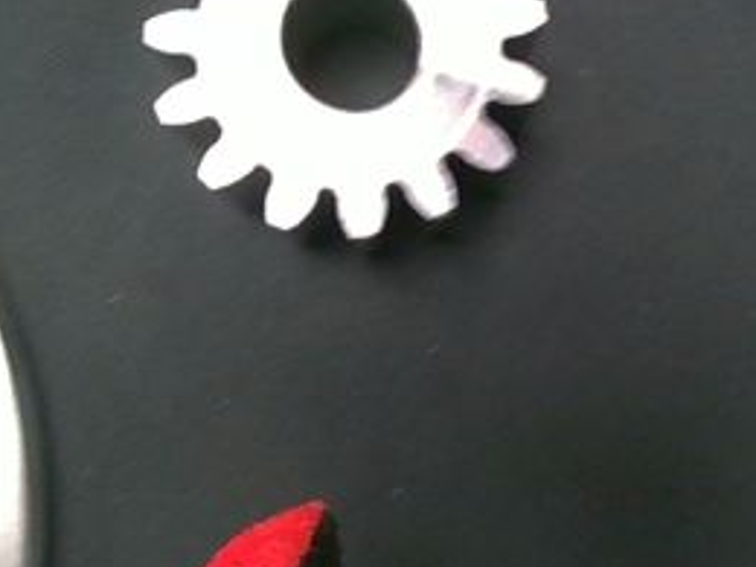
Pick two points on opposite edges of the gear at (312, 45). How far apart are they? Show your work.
Physical span: about 3.7 cm
Opposite edges: (146, 45), (501, 45)
Span in pixels = 501 - 146 = 355 px
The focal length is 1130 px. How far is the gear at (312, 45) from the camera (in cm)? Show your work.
Depth = focal length * physical span / span in pixels = 1130 * 3.7 / 355 = 11.8 cm
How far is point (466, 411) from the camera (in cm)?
14.0
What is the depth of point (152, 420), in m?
0.135
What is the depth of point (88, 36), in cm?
13.6
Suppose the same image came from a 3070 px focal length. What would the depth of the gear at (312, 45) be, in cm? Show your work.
Depth = focal length * physical span / span in pixels = 3070 * 3.7 / 355 = 32.0 cm
